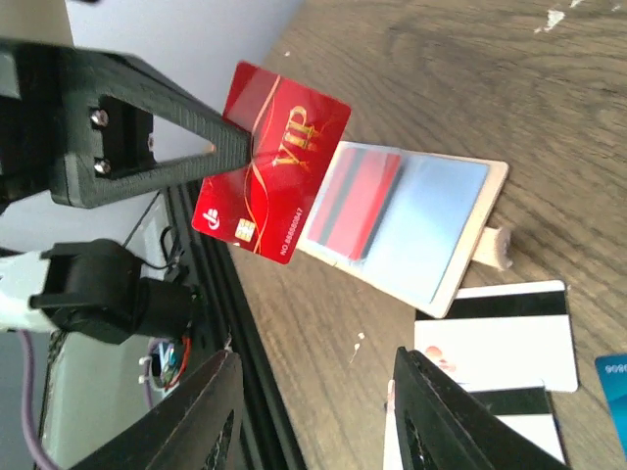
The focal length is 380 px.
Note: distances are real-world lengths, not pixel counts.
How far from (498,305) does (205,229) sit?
0.539ft

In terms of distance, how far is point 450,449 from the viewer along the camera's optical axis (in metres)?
0.058

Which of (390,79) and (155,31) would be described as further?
(155,31)

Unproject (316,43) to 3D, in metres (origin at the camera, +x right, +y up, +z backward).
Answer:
(0.006, 0.224, -0.444)

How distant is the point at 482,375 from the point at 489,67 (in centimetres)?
20.7

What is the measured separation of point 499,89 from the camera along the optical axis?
25.6cm

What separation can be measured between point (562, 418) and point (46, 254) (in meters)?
0.404

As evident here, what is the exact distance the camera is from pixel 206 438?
0.068m

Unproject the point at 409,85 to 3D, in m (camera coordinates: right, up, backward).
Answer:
(0.081, 0.124, -0.316)

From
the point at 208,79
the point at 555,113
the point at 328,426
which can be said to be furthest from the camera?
the point at 208,79

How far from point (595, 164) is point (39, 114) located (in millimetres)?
265

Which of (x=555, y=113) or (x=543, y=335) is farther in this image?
(x=555, y=113)

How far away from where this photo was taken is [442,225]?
24.7 centimetres

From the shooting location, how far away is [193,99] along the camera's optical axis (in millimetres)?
167

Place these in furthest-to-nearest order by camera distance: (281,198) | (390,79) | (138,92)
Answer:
(390,79)
(281,198)
(138,92)

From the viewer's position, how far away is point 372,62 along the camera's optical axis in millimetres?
359

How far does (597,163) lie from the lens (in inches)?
7.90

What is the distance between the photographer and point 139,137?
0.188 metres

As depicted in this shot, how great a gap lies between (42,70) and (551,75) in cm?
26.8

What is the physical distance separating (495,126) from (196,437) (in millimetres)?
256

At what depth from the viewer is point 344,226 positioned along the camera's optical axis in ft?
0.992

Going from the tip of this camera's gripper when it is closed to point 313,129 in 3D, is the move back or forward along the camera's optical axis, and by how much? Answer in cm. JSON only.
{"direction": "forward", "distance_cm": 7.3}

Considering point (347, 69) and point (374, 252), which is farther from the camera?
point (347, 69)

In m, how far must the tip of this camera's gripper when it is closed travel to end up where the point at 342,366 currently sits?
0.192

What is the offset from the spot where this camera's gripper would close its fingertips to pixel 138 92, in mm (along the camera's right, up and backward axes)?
(-71, 92, -58)

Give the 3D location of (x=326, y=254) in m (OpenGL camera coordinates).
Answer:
(0.012, -0.016, -0.311)

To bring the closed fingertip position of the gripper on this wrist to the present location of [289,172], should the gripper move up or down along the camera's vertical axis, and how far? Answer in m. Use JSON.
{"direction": "up", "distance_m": 0.063}
